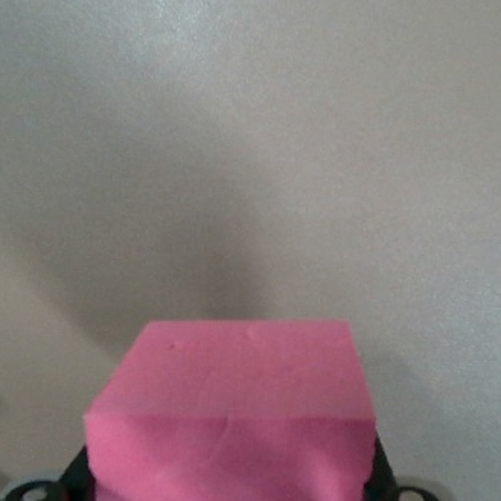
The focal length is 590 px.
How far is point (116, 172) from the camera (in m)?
0.23
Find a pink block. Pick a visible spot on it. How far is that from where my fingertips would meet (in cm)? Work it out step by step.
Where the fingertips would meet: pixel (238, 461), depth ≈ 16.4 cm
Pink block: pixel (232, 430), depth ≈ 11.5 cm
Forward = object depth - fingertip depth = 11.5 - 16.4 = -4.9 cm
Right of the fingertips ≈ 0.2 cm
Down from the fingertips ≈ -2.5 cm
Total distance = sqrt(forward^2 + right^2 + down^2) = sqrt((-4.9)^2 + 0.2^2 + (-2.5)^2) = 5.5 cm
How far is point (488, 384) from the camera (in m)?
0.24
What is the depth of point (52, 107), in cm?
23.0
